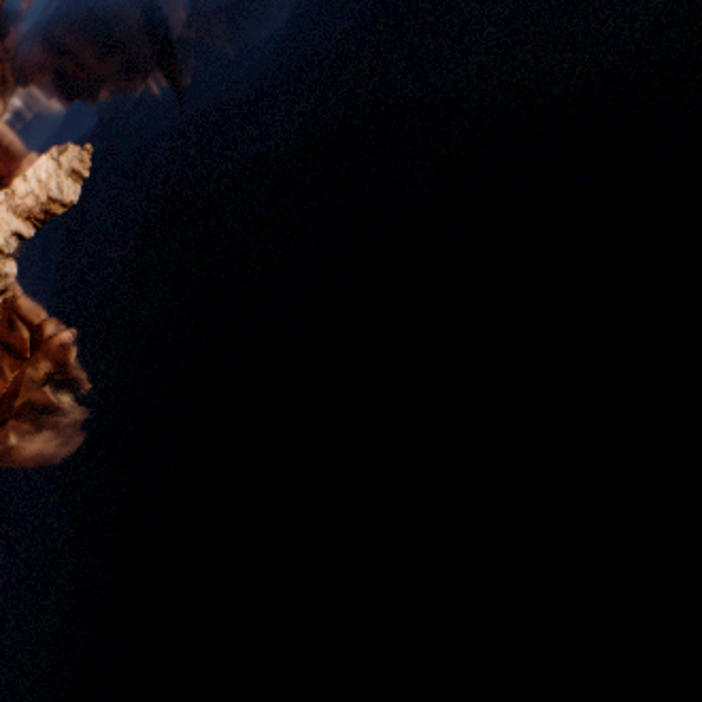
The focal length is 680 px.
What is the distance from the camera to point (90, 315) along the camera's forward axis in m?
12.9

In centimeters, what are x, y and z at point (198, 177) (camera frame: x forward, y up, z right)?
(1332, 342, -309)

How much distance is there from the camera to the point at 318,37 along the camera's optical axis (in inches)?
531

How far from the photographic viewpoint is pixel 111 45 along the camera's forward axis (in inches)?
701

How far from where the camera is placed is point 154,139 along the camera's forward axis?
1470 cm

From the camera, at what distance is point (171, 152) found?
14165 mm

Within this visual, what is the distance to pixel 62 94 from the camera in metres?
18.0

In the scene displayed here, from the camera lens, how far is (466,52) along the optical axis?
11.5m

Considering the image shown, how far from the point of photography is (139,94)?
15895 mm

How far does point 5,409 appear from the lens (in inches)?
505
